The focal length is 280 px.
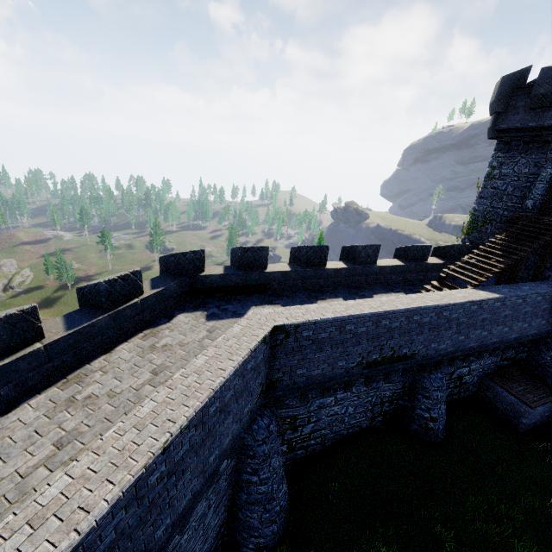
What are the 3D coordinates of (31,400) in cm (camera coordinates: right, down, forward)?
(-547, 279, 617)

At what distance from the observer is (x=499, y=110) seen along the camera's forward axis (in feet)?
53.3

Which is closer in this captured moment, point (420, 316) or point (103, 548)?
point (103, 548)

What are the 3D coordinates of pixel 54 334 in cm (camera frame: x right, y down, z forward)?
(-539, 142, 672)

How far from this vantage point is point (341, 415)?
1185 cm

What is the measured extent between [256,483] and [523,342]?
49.6 ft

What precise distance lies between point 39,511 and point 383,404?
12.5 metres

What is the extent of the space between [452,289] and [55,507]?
49.0ft

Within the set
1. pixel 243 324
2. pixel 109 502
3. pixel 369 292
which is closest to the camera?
pixel 109 502

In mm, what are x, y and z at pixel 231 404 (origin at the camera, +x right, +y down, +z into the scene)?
(-1054, 3040, 6551)

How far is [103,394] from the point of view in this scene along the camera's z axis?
651cm

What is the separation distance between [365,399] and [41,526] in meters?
11.2

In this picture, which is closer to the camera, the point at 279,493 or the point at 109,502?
the point at 109,502

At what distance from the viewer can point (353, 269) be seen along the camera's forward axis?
1349 centimetres

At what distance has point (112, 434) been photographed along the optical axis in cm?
455

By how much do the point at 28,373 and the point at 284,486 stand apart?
8.96 m

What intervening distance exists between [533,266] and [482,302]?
7685 millimetres

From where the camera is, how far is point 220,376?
5965mm

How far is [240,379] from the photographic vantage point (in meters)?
6.68

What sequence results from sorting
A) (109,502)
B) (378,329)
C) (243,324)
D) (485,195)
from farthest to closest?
(485,195) > (378,329) > (243,324) > (109,502)

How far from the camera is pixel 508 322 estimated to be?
1281cm

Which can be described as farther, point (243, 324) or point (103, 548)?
point (243, 324)

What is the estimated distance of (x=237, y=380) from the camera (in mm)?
6547
